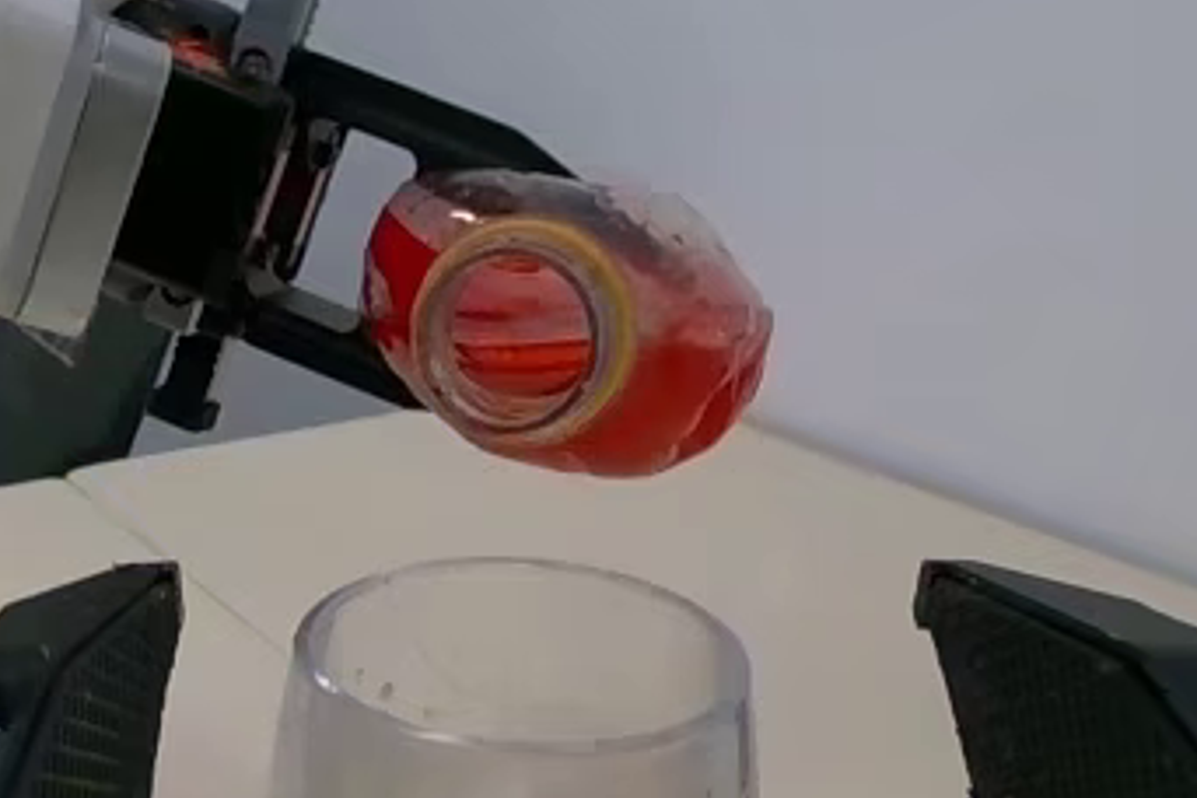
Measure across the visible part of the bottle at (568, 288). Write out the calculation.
Physical size ≈ 4.1 cm
Edge pixels: (539, 462), (587, 183)
Apparent size = sqrt((587 - 539)^2 + (462 - 183)^2) = 283 px
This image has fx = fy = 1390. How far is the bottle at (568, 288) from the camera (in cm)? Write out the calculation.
Depth = focal length * physical size / apparent size = 1390 * 4.1 / 283 = 20.1 cm
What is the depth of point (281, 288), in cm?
23.8
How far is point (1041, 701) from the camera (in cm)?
8.5
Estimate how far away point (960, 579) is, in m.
0.100
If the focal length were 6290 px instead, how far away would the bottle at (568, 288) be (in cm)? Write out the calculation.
Depth = focal length * physical size / apparent size = 6290 * 4.1 / 283 = 91.1 cm
